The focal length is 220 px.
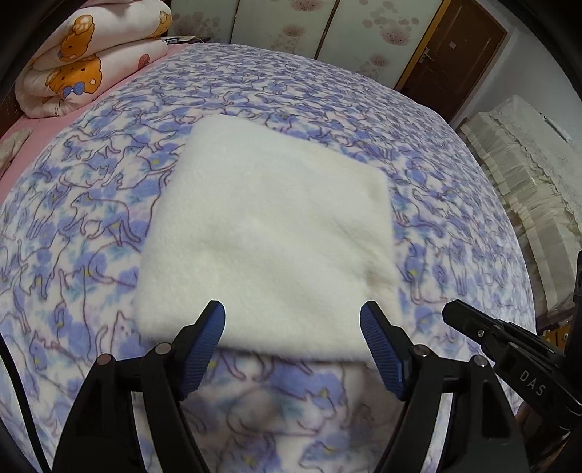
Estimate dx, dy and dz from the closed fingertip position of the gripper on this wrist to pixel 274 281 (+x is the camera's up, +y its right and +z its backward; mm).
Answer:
(5, -13, -65)

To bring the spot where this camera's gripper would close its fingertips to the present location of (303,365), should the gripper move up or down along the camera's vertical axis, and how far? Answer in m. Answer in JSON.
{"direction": "down", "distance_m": 0.089}

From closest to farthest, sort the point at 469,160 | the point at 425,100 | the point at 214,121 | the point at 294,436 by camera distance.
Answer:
the point at 294,436 < the point at 214,121 < the point at 469,160 < the point at 425,100

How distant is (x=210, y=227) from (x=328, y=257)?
116mm

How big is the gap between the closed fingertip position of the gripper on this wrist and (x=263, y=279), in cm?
6.6

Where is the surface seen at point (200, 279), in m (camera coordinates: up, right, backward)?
(-0.026, -0.071, -0.167)

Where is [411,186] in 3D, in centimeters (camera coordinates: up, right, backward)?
(12.9, 26.2, -41.8)

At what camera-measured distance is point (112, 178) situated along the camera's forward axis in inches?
10.16

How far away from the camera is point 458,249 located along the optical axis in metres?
0.353

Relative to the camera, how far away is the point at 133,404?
143 millimetres

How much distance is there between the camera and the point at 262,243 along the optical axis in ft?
0.666

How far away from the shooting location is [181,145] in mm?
322

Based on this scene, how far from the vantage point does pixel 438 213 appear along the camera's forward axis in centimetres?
39.7

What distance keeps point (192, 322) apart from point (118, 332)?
11.8cm

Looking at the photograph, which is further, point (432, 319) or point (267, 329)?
point (432, 319)

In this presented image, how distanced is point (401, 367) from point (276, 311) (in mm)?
131

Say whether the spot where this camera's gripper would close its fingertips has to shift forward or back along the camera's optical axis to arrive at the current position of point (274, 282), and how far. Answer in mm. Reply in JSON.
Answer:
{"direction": "forward", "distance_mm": 65}

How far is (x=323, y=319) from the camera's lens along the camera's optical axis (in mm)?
196

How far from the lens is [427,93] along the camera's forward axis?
1.705m

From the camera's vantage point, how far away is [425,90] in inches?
66.35

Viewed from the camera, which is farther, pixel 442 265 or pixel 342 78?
pixel 342 78

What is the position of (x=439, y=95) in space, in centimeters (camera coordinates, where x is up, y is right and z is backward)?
(172.5, 171.3, -168.2)

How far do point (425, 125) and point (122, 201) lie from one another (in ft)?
3.439

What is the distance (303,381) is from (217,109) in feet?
1.678

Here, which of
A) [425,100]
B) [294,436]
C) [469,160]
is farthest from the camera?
[425,100]

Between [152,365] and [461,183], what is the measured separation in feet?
2.585

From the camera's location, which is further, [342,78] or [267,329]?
[342,78]
